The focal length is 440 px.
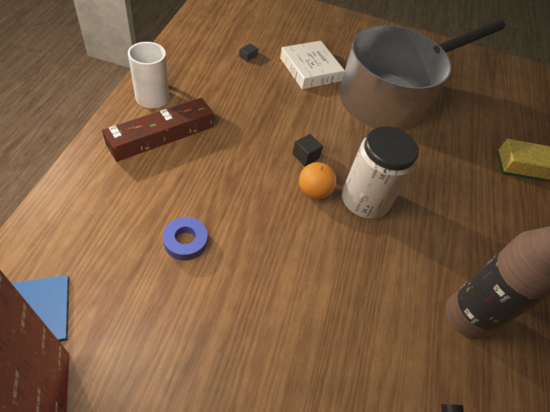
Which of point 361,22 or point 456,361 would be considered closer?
point 456,361

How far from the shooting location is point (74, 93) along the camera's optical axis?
210.5 centimetres

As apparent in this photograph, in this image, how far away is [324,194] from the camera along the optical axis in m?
0.740

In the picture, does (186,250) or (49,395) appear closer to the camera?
(49,395)

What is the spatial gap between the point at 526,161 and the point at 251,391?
0.664 meters

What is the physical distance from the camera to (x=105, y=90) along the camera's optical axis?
2.142 metres

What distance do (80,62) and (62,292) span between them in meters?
1.971

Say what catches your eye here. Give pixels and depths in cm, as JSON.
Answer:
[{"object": "block", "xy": [307, 150], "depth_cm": 78.8}, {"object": "jar", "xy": [379, 172], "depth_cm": 66.1}]

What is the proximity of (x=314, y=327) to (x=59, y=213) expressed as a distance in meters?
0.434

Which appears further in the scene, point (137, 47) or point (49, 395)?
point (137, 47)

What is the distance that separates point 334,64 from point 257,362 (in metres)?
0.654

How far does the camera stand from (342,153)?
0.846 metres

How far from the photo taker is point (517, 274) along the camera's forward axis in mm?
524

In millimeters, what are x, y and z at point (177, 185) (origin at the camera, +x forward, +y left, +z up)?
(752, 168, 36)

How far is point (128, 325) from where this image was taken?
602mm

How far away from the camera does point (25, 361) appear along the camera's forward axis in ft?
1.359

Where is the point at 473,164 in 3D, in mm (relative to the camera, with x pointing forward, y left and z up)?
(874, -396, 83)

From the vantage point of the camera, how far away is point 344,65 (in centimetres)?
101.1
